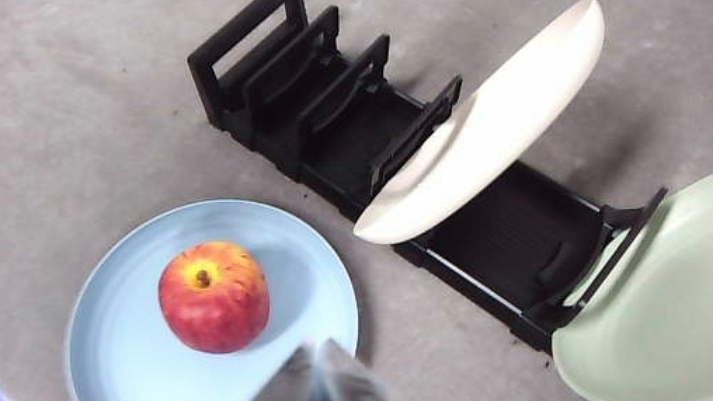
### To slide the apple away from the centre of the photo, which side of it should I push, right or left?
Right.

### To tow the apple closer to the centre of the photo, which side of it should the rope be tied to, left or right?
Right.

